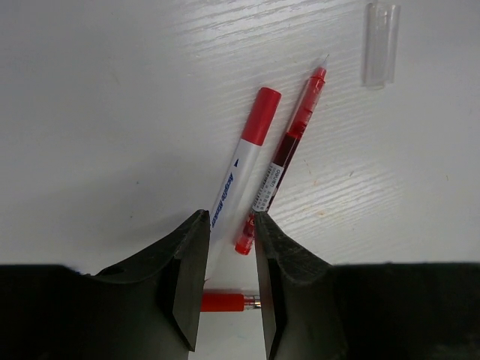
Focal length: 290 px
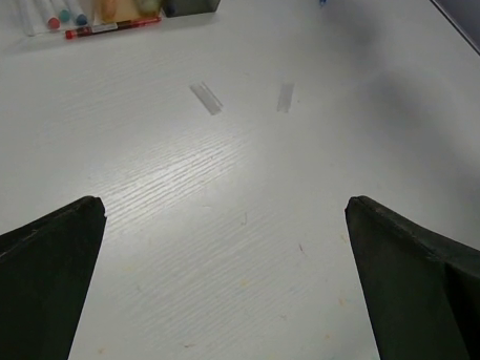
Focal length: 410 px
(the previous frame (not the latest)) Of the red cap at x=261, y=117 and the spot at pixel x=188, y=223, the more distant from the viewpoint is the red cap at x=261, y=117.
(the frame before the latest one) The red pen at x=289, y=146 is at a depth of 16.4 centimeters.
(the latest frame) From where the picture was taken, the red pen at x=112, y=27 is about 47.7 centimeters away.
